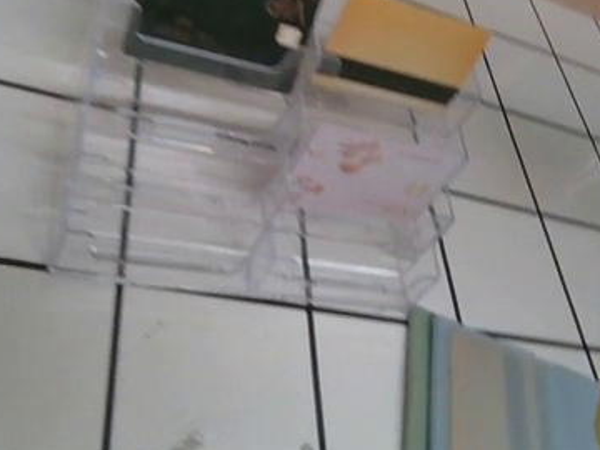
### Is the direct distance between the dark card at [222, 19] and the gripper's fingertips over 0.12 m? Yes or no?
Yes

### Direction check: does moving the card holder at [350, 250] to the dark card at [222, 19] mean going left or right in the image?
Left

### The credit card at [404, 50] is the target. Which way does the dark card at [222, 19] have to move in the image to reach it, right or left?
Right

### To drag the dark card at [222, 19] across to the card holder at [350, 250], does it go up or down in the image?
Down

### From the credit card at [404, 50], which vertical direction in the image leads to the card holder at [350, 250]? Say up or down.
Down

